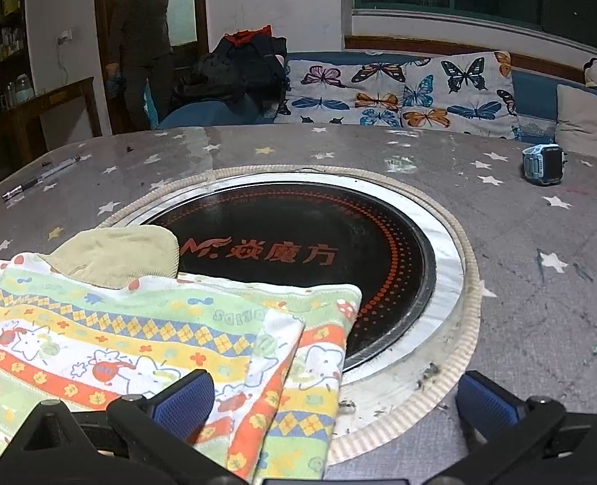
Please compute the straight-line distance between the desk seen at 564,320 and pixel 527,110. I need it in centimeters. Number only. 189.7
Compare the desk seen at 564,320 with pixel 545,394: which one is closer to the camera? pixel 545,394
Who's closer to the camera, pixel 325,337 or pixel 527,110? pixel 325,337
